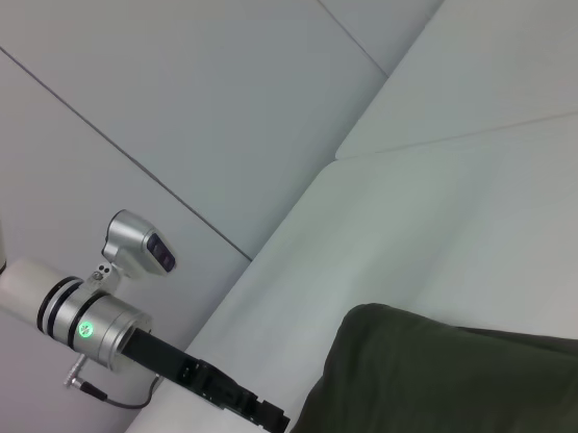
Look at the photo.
The direct distance between the spot at pixel (235, 104) and the shirt seen at (479, 391) works out to 26.1 inches.
The depth at the spot at pixel (160, 23) is 35.9 inches.
The distance between the lens and the shirt seen at (479, 391) is 15.9 inches.
